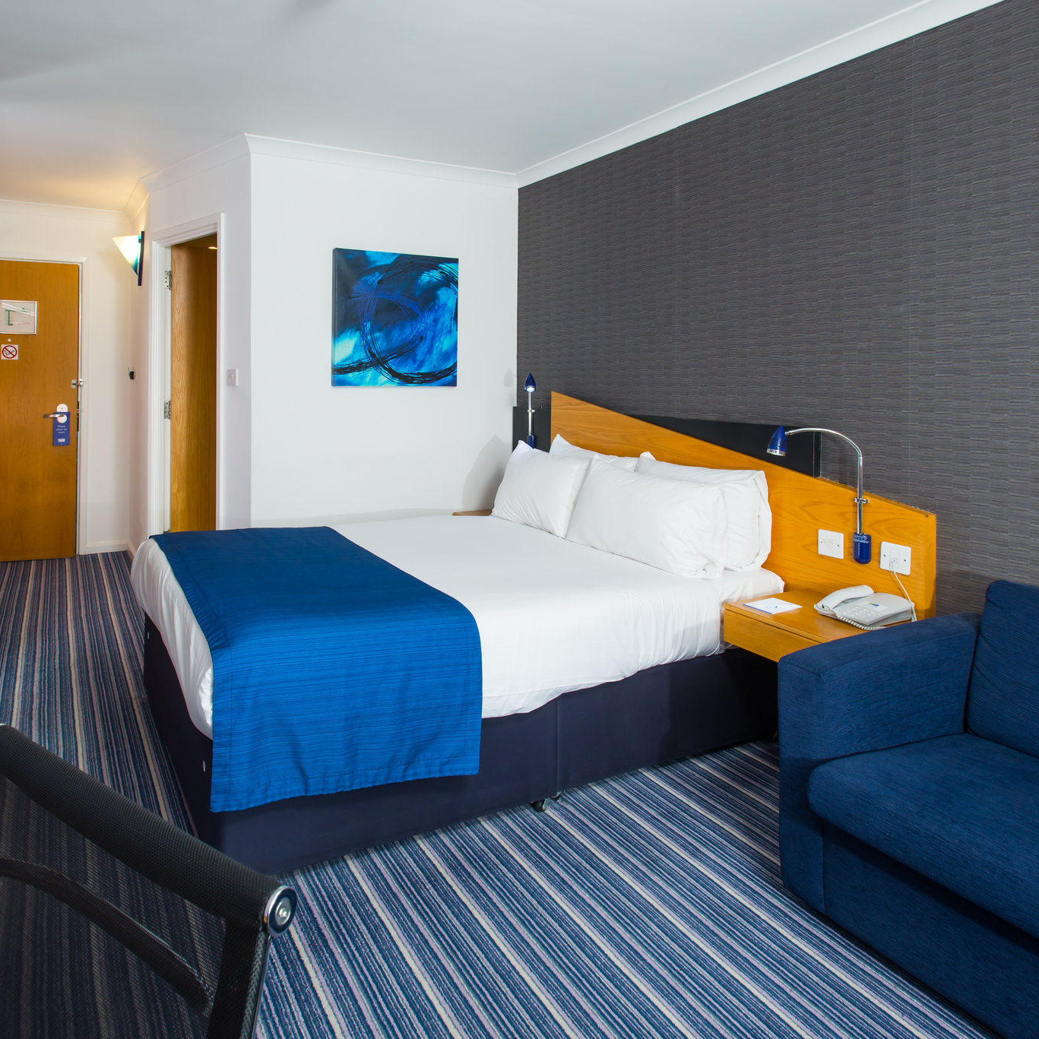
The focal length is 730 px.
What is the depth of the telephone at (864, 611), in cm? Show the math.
Edges: (827, 595), (912, 620)
Real span across the line of sight ≈ 26.6 cm
Apparent span = √((912 − 827)² + (620 − 595)²) = 89 px
Distance = focal length × real span ÷ apparent span = 730 × 26.6 ÷ 89 = 218.2 cm
